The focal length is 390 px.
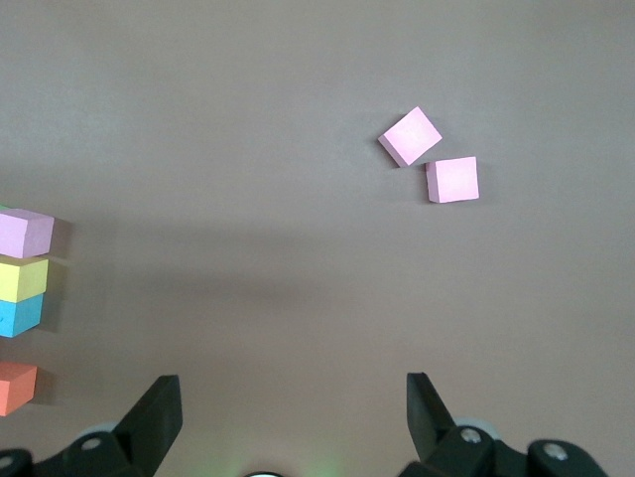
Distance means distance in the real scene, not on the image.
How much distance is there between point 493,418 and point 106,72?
2.870ft

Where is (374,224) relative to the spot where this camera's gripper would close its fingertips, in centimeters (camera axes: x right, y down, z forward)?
(10.0, -8.6, 46.7)

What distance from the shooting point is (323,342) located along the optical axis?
66.2 cm

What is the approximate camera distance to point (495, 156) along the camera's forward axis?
61.1 cm

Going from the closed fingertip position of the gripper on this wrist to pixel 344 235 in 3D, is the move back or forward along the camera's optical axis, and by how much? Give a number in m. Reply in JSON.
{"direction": "forward", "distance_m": 0.471}

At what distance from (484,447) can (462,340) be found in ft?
1.986

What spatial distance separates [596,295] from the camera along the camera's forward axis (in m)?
0.640

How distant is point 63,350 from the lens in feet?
2.213

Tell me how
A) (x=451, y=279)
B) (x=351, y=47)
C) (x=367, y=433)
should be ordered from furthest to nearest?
(x=367, y=433)
(x=451, y=279)
(x=351, y=47)

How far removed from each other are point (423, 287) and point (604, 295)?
0.306 m

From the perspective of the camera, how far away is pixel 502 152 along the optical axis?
610 millimetres

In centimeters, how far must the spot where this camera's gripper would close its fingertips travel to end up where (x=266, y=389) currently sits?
55.8

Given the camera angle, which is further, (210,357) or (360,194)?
(210,357)

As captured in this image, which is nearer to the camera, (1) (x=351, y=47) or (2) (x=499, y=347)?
(1) (x=351, y=47)

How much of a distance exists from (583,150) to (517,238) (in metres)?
0.172

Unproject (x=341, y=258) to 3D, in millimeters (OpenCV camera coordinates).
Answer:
(36, 31, 640)

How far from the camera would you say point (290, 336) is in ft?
2.171

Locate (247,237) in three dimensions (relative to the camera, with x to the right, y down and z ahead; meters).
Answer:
(-0.120, -0.005, 0.638)

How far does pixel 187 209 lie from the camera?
2.080 ft

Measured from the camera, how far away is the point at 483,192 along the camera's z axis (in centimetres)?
62.0

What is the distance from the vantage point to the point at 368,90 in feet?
1.971

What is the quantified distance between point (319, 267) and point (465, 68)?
15.35 inches

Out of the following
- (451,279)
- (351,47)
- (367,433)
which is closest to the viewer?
(351,47)

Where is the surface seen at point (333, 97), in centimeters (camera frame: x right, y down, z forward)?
(2.2, -22.4, 60.3)

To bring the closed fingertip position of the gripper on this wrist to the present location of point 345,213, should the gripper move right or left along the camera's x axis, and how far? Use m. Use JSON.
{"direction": "right", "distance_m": 0.053}

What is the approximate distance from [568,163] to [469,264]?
0.223m

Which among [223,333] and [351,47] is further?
[223,333]
